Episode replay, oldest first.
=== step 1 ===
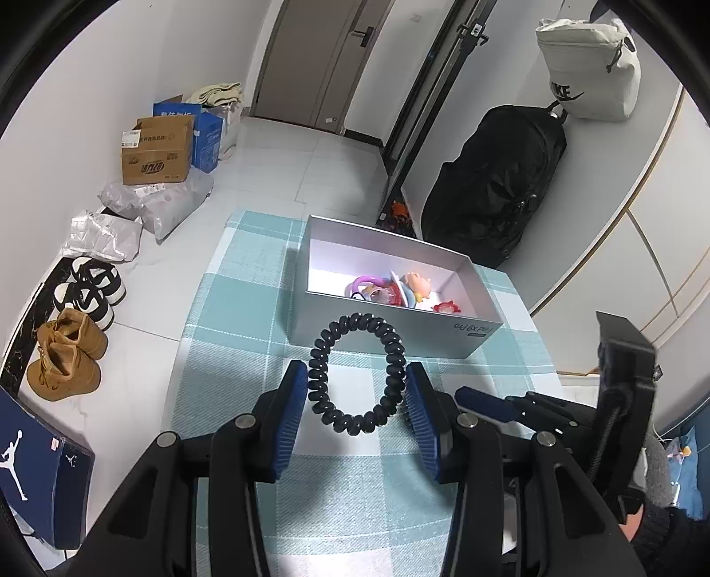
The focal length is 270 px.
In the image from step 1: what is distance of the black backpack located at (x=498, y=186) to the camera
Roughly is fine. 46 centimetres
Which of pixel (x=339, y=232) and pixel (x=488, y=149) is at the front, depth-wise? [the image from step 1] Pixel (x=339, y=232)
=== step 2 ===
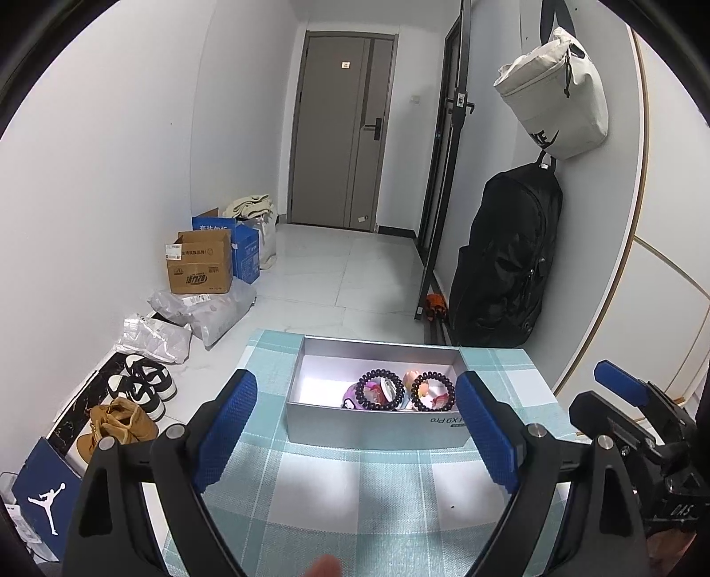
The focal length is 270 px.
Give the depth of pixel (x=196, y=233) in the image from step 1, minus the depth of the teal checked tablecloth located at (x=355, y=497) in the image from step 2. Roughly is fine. 63 centimetres
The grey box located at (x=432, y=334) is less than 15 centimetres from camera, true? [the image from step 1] No
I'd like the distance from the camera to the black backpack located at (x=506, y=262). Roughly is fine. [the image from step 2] 48 centimetres
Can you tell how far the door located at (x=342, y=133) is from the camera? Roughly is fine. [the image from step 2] 209 centimetres
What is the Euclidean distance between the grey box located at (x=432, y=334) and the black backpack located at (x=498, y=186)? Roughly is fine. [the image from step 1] 41 centimetres
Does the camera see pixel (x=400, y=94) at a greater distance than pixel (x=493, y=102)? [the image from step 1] Yes
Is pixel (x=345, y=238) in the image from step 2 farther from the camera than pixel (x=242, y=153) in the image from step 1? Yes
